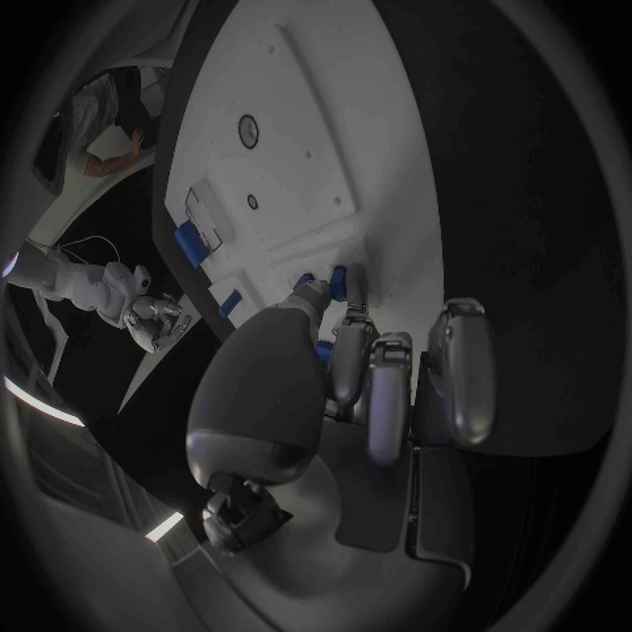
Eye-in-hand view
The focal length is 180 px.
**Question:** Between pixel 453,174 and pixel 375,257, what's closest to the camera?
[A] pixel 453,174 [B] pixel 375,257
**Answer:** A

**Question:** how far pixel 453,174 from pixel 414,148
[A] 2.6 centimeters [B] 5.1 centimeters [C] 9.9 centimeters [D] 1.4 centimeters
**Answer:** A

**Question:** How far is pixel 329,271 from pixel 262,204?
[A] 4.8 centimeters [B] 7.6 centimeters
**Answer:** B

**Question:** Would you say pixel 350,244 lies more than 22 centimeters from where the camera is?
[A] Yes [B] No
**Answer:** B

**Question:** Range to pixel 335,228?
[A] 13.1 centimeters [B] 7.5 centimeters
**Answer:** A

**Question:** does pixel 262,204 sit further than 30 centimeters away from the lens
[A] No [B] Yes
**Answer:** A

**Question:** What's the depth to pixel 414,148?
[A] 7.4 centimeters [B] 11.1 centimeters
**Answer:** A

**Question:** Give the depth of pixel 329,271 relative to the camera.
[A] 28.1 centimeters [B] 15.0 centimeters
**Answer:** B

